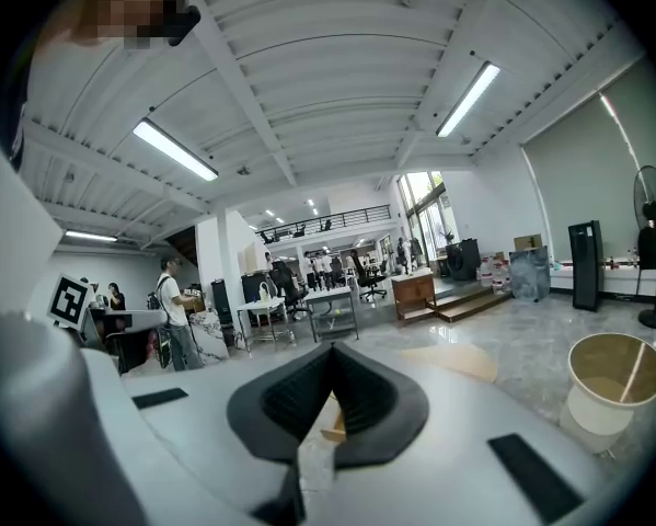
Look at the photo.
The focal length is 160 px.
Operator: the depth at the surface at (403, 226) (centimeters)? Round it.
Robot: 496 centimeters
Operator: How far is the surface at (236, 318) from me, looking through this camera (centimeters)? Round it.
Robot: 279 centimeters
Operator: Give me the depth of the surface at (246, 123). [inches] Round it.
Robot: 56 inches
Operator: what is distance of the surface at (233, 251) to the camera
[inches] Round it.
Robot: 116 inches
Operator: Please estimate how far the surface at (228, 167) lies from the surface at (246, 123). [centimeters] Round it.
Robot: 89 centimeters
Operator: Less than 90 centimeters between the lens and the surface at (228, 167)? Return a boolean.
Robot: false
